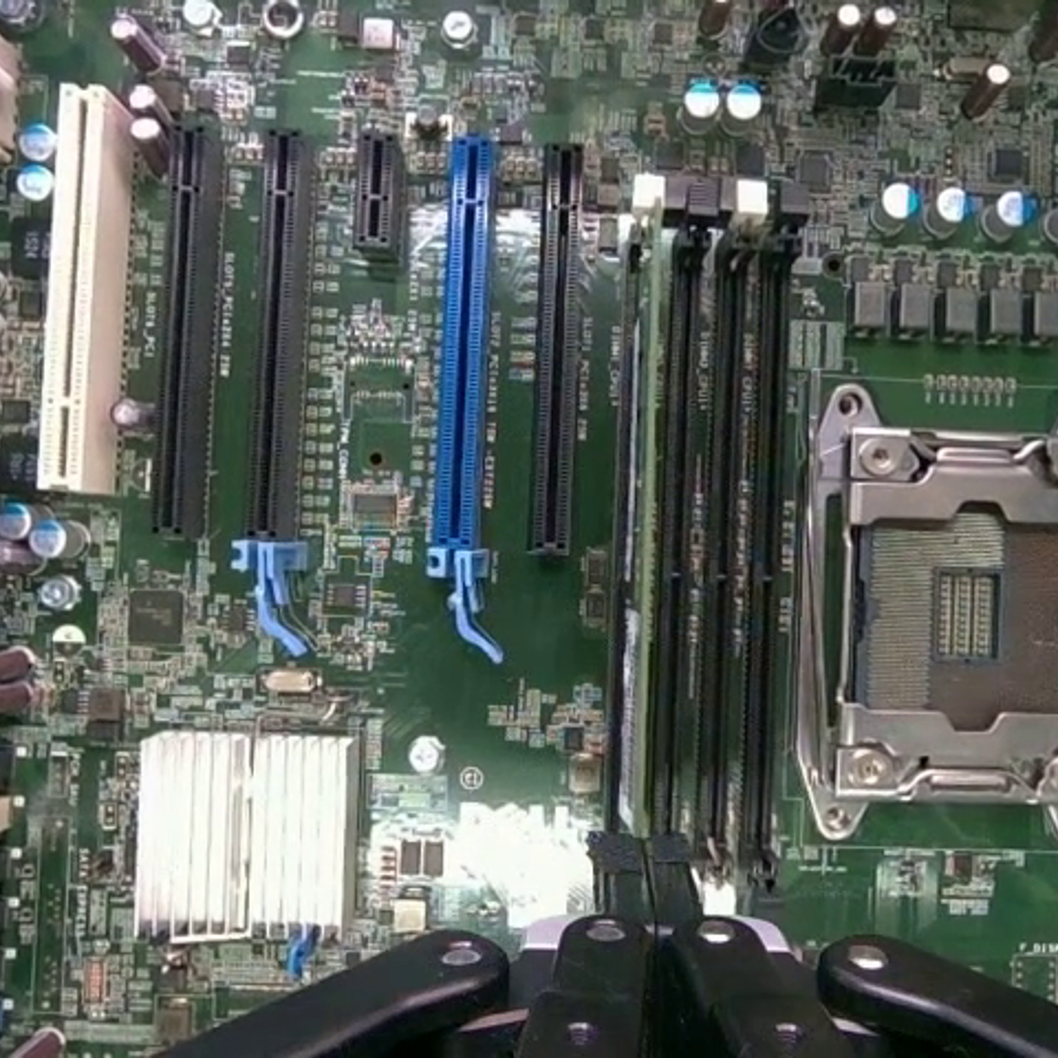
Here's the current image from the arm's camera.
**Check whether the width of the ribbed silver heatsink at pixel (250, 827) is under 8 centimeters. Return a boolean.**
true

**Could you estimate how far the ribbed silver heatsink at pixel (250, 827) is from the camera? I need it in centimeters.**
about 18.4 centimeters

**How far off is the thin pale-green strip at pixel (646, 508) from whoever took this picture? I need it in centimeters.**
about 18.7 centimeters

